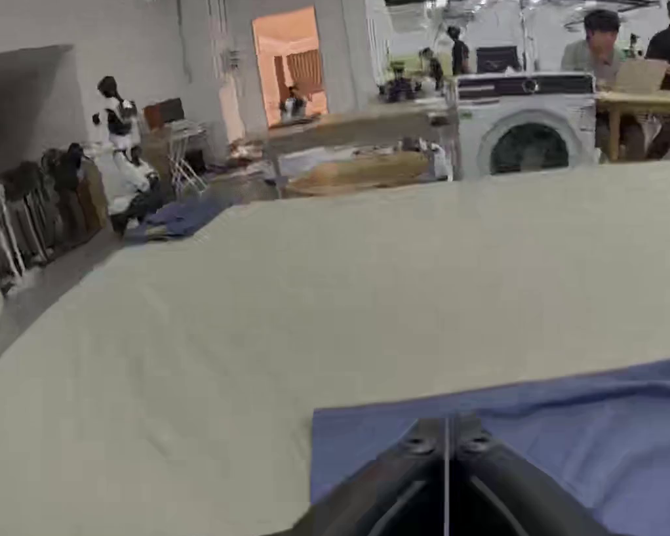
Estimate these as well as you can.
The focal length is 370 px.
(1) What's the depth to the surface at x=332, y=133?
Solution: 1.50 m
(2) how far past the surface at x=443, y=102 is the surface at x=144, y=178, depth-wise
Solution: 1.91 m
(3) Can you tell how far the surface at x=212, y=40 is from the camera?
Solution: 5.08 m
